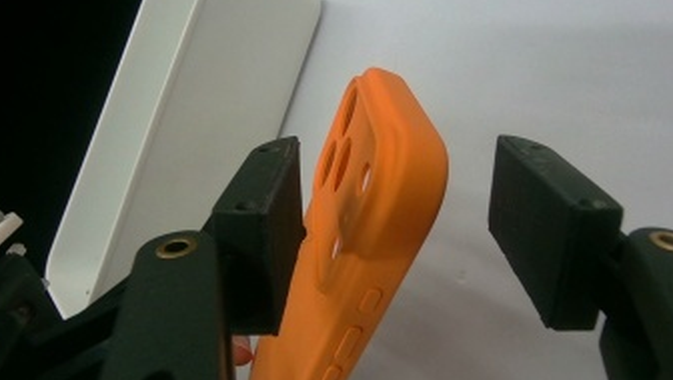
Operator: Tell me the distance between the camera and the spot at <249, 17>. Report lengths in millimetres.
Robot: 292
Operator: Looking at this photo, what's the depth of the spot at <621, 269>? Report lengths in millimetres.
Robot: 69
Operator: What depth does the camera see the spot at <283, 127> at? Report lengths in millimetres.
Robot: 340
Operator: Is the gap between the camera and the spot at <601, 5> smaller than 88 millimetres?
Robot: nope
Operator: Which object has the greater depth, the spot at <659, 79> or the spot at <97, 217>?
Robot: spot at <97, 217>
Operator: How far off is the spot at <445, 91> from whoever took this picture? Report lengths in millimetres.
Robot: 241
